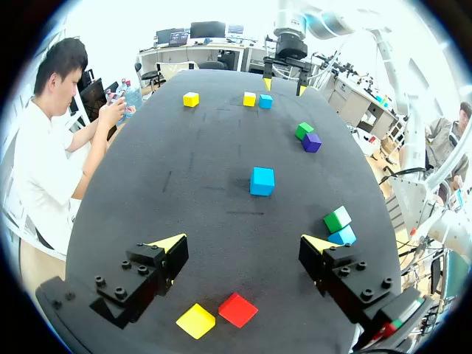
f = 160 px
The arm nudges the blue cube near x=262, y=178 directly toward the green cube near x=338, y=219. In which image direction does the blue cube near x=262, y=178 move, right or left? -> Right.
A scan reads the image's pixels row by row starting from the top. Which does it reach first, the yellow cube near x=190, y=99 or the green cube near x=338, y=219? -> The yellow cube.
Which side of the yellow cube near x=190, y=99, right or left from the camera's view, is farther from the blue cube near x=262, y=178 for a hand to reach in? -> Left.
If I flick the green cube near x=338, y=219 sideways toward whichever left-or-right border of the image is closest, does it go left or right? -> Right.
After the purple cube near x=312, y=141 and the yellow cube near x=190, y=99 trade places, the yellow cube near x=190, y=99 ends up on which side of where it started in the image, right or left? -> Right.
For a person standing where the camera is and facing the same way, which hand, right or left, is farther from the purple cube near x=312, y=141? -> Left.
